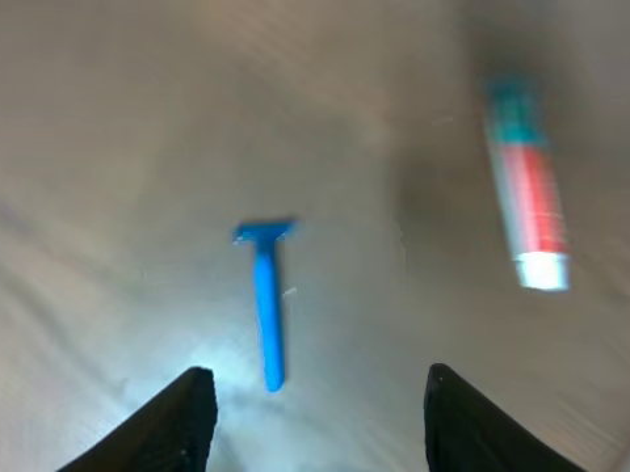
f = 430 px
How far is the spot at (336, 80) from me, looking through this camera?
Approximately 30.9 cm.
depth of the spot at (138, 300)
Approximately 30.5 cm.
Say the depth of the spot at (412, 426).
Approximately 29.0 cm.
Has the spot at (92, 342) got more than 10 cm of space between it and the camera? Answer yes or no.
Yes.
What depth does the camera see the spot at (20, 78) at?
Approximately 32.0 cm.
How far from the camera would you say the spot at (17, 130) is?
Approximately 31.8 cm.
